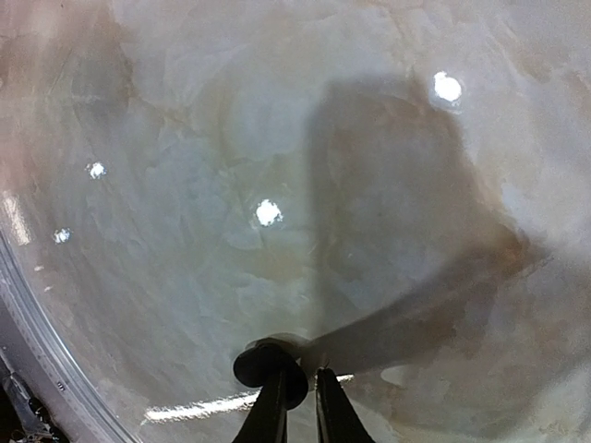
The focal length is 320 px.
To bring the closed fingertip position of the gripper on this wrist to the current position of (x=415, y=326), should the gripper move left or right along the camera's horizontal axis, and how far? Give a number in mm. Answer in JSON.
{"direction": "right", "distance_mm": 33}

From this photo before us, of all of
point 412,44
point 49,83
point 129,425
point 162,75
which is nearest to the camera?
point 412,44

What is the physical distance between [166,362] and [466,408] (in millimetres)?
129

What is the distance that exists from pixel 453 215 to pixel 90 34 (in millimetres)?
149

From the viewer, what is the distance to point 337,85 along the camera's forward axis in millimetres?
73

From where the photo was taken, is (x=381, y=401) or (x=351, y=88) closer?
(x=351, y=88)

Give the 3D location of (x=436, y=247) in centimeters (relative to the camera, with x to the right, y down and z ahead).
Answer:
(3.6, 0.7, 7.5)

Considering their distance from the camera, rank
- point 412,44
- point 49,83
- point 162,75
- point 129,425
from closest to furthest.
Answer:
point 412,44
point 162,75
point 49,83
point 129,425

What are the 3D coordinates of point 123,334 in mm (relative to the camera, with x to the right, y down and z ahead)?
(-90, 59, 140)

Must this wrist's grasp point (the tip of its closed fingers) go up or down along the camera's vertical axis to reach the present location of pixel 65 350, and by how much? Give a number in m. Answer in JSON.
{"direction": "down", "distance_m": 0.051}

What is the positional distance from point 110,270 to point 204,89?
0.312 ft

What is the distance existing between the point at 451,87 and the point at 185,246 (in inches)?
3.71

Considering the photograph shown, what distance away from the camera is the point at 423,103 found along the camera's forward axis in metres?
0.067

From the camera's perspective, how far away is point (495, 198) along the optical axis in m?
0.066

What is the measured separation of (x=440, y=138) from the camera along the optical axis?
0.068m

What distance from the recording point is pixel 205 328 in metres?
0.113

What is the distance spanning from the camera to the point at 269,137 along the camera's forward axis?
3.26 inches

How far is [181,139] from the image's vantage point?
9.3 centimetres

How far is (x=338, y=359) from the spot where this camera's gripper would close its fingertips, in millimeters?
15

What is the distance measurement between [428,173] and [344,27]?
4.2cm

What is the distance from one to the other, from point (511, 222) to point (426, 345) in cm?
4.3

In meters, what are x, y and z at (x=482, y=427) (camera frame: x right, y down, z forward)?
(0.067, 0.075, 0.083)

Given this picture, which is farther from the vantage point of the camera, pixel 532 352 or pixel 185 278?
pixel 185 278

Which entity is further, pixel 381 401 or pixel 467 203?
pixel 381 401

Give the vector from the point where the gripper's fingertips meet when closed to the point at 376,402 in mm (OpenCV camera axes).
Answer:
(27, 11, 2)

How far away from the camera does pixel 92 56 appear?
0.324 feet

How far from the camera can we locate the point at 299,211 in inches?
3.37
